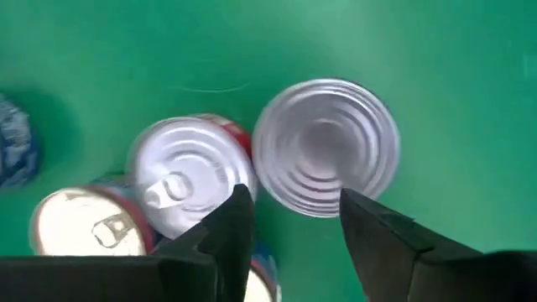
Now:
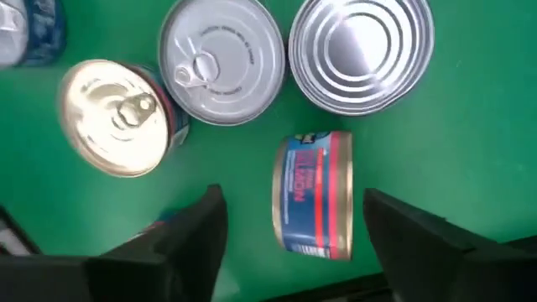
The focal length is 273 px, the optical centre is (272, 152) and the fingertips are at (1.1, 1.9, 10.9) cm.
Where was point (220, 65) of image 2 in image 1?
[192, 183]
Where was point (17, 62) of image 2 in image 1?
out of view
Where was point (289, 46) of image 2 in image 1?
[256, 164]
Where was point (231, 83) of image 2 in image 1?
[204, 201]
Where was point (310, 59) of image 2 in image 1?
[281, 174]
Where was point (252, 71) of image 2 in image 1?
[225, 189]
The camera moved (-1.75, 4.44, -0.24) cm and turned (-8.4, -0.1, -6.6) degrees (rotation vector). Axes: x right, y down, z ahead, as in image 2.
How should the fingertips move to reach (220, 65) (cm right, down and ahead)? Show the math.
Same point in image 1: (192, 183)
Lens distortion: small
Without the rotation = (192, 183) rotated by (8.4, 0.1, 6.6) degrees = (192, 134)
Parallax in y = 134 − 65 = 69 px
Pixels from centre = 134 − 152 = -18 px
Depth = (focal length × move down − pixels from centre × move ahead) / parallax = (273 × 4.44 − (-18) × (-0.24)) / 69 = (1212.12 − 4.32) / 69 = 1207.8 / 69 = 17.5 cm
Right of the camera = (x − centre x) × depth / focal length = (220 − 272) × 17.5 / 273 = -3.3 cm
Down from the camera = (y − centre y) × depth / focal length = (65 − 152) × 17.5 / 273 = -5.6 cm
From the fingertips = (right, down, depth) − fingertips = (-3.3, -5.6, 17.5) − (1.1, 1.9, 10.9) = (-4.4, -7.5, 6.6) cm
Would the fingertips close on that exact spot? no
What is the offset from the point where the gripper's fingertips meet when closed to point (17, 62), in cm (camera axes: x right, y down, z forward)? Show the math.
Same point in image 1: out of view, so can't triangulate
Estimated depth ≈ 19.9 cm
Right of the camera ≈ -18.9 cm
Down from the camera ≈ -6.7 cm
From the fingertips = (right, down, depth) − fingertips = (-18.9, -6.7, 19.9) − (1.1, 1.9, 10.9) = (-20.0, -8.6, 9.0) cm
Would the fingertips close on that exact spot? no
